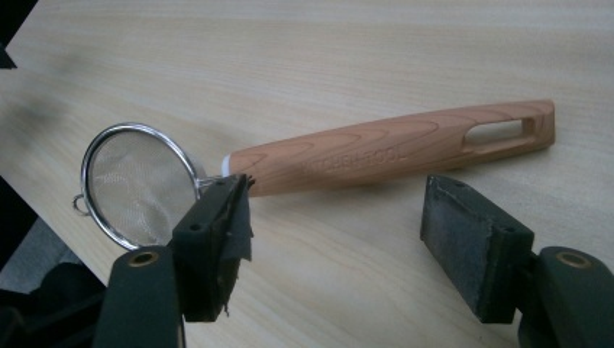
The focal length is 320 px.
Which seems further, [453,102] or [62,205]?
[62,205]

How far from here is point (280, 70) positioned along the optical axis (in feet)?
0.594

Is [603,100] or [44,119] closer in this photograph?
[603,100]

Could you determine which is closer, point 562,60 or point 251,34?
point 562,60

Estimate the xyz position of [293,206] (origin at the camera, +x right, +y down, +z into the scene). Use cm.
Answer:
(-0.6, 1.5, 14.8)

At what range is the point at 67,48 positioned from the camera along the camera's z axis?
0.334 metres

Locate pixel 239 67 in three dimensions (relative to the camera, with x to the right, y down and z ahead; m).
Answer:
(-0.042, -0.068, 0.198)

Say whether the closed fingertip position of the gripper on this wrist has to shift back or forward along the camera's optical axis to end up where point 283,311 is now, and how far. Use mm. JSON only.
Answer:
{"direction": "forward", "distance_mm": 21}

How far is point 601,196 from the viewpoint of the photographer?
0.099 metres

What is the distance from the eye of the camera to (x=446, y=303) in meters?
0.108

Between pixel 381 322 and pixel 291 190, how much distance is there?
60mm

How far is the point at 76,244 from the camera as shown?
0.215m

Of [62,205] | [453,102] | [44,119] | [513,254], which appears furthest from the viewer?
[44,119]

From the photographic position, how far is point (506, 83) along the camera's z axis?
0.404ft

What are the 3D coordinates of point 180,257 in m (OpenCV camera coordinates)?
(-0.027, 0.018, 0.067)

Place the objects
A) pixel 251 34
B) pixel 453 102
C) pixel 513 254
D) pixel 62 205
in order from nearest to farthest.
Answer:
1. pixel 513 254
2. pixel 453 102
3. pixel 251 34
4. pixel 62 205

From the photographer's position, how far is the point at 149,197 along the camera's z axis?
0.568ft

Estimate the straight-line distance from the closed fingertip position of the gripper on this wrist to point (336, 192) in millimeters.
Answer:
28

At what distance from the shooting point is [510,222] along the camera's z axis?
6.6cm

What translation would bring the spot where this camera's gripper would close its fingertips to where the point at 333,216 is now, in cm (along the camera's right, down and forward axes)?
(0.3, 1.0, 2.5)

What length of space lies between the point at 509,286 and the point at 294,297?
86mm

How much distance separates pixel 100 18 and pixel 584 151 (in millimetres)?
405

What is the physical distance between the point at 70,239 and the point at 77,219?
0.047 feet

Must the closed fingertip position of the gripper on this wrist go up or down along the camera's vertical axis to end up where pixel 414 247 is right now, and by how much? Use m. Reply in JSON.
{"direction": "down", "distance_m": 0.019}

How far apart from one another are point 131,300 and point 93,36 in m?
0.354

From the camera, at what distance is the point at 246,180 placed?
0.318 feet

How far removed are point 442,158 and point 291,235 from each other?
2.82 inches
